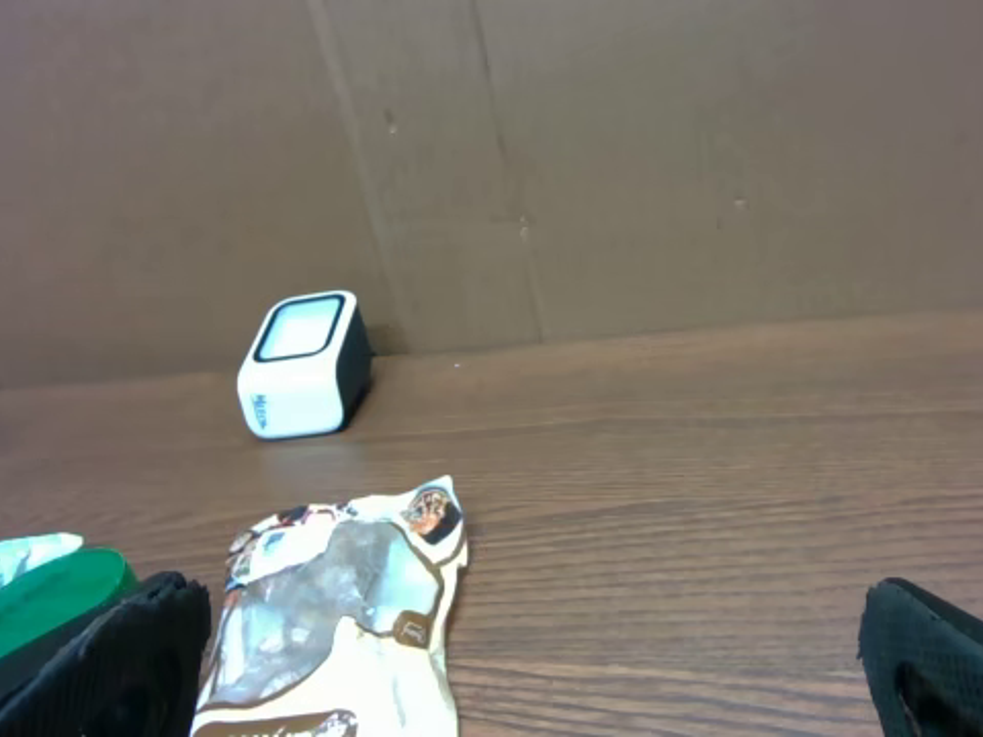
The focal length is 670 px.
(1) The green-lidded jar would end up on which side, left or right, if the picture were turned through 180°? Return JSON.
Solution: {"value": "right"}
(2) In a left-right flipped copy of this image, is the gripper to the right or left of the green-lidded jar? Return JSON.
Solution: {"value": "left"}
(3) The snack bag at (x=328, y=652) lands on which side, right or left, if the image is flipped top-to-bottom? Return JSON.
Solution: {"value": "left"}
